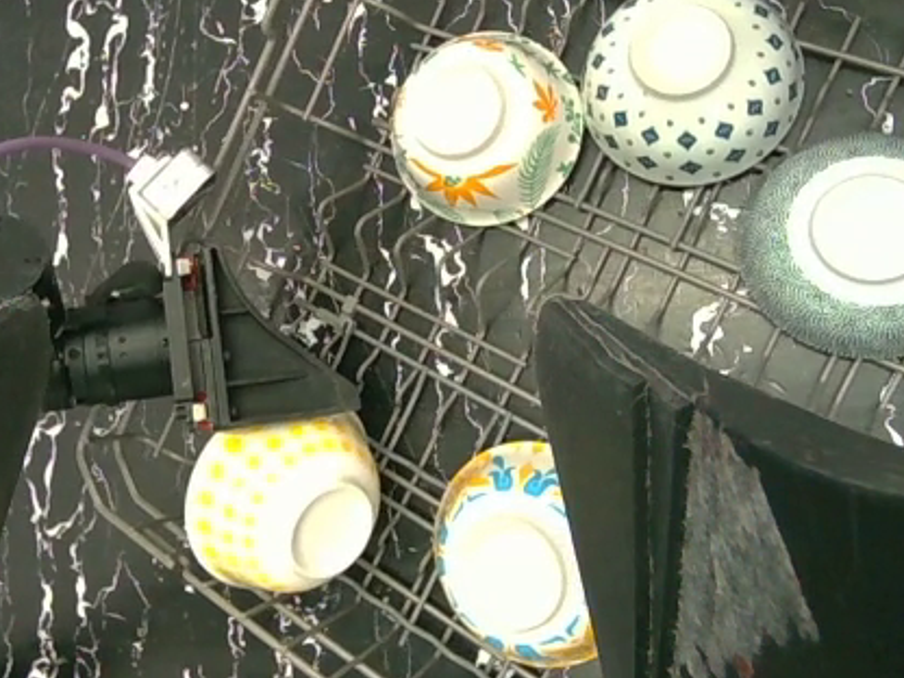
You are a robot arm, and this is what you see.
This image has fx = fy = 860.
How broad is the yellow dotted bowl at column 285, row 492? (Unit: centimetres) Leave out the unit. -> 10.6
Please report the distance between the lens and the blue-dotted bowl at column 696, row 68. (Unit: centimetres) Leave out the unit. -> 43.1
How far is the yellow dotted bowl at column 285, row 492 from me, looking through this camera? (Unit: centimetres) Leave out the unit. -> 44.6
